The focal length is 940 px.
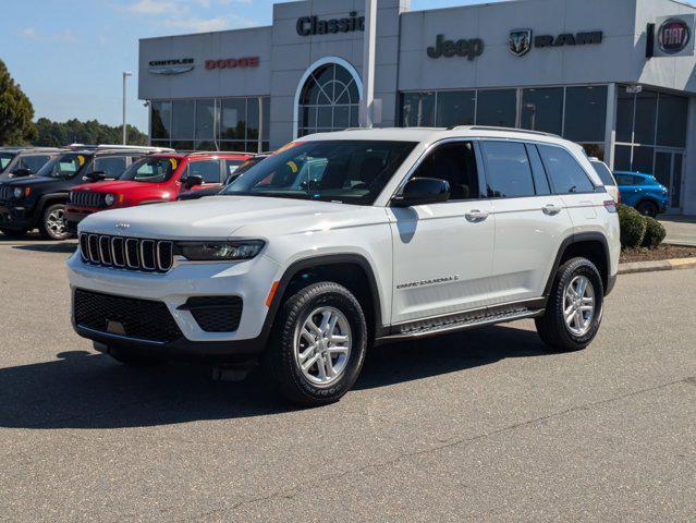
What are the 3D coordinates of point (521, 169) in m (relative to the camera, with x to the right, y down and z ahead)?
(1.46, -0.78, 7.96)

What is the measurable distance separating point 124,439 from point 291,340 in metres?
1.16

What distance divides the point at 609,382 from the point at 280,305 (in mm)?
2792

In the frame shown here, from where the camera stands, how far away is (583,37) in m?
32.5

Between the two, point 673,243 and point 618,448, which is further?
point 673,243

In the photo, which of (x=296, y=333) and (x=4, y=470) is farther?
(x=296, y=333)

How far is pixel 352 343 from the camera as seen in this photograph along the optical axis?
20.5 feet

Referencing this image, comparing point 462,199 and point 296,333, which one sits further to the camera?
point 462,199

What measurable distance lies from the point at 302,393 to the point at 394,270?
114 cm

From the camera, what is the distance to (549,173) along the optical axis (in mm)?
8281

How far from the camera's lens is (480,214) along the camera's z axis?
725 centimetres

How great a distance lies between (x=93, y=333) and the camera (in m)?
6.18

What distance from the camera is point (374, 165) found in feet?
22.7

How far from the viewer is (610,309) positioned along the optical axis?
36.2ft

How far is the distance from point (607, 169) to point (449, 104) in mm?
16949

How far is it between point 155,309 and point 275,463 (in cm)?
136

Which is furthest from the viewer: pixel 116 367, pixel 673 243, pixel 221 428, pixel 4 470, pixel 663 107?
pixel 663 107

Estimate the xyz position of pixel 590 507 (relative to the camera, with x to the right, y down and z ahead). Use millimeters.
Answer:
(1155, 1168, 4484)

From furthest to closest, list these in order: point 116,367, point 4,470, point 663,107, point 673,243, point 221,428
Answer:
1. point 663,107
2. point 673,243
3. point 116,367
4. point 221,428
5. point 4,470

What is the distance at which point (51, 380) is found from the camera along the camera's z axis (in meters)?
6.64

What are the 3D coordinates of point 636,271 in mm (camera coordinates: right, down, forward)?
(4817, 173, 15742)

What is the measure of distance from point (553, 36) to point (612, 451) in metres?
29.9

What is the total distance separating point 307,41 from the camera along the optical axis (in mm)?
40406
